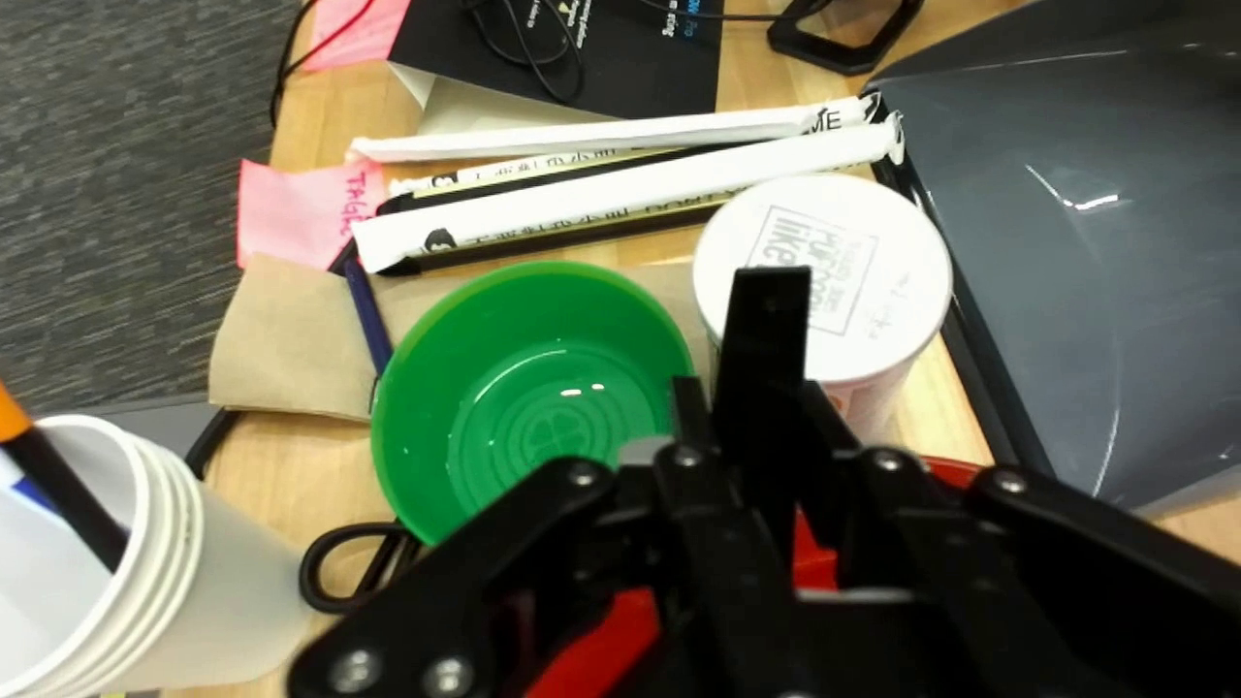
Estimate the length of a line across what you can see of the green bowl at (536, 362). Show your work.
Physical size ≈ 12.0 cm
Opposite edges: (371, 447), (670, 318)
Size in the image = √((670 − 371)² + (447 − 318)²) = 326 px
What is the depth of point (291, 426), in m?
0.331
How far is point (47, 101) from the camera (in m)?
2.059
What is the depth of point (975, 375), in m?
0.291
